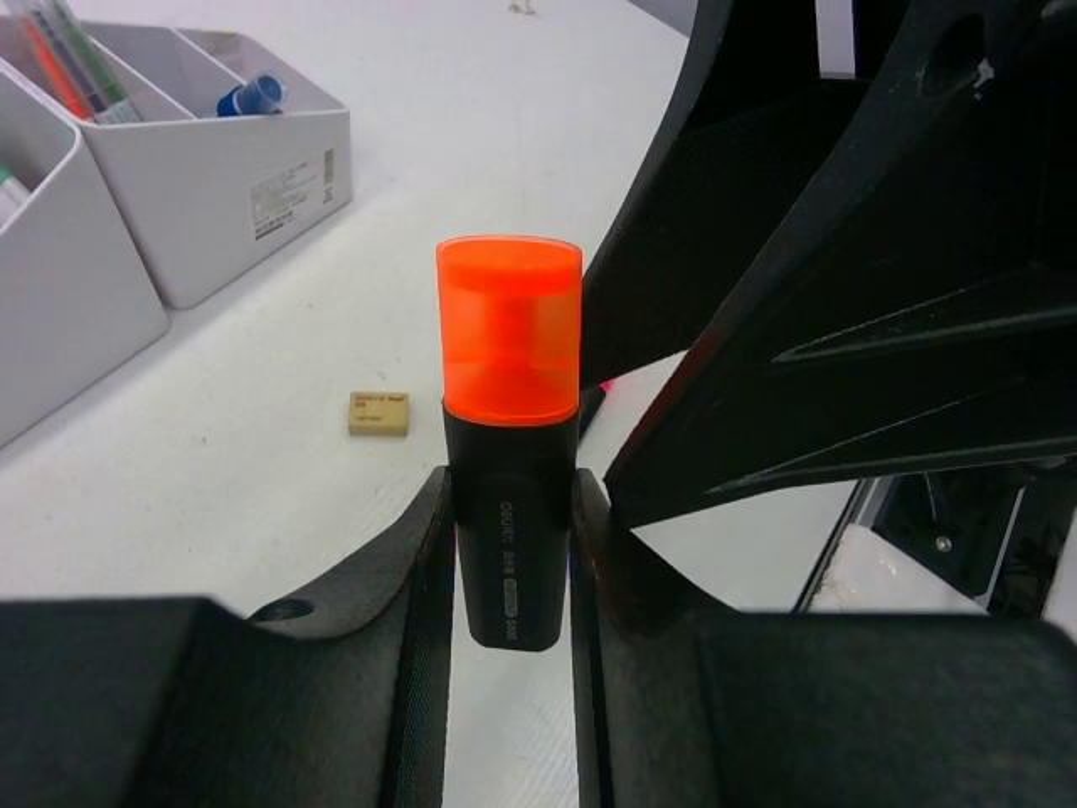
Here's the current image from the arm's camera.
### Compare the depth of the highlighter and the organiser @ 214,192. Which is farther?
Probably the organiser.

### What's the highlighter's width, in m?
Around 0.026 metres, I'd say.

